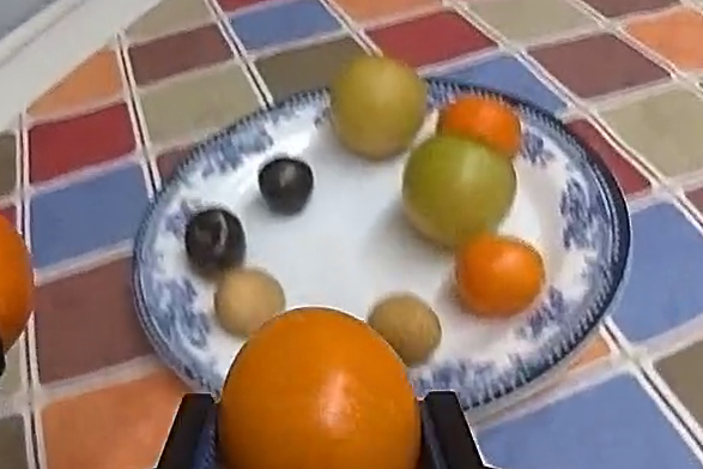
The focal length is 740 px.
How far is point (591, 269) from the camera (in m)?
0.280
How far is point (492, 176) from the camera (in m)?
0.288
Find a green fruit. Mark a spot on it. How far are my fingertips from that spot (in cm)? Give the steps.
Where the fingertips would meet: at (323, 419), depth ≈ 12.9 cm
Green fruit: at (456, 187), depth ≈ 28.9 cm
Ahead = object depth - fingertip depth = 28.9 - 12.9 = 16.0 cm
Right of the fingertips ≈ 5.4 cm
Down from the fingertips ≈ -4.8 cm
Total distance = sqrt(ahead^2 + right^2 + down^2) = sqrt(16.0^2 + 5.4^2 + (-4.8)^2) = 17.6 cm
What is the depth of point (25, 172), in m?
0.412
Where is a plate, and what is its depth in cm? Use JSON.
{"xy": [350, 247], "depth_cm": 32.2}
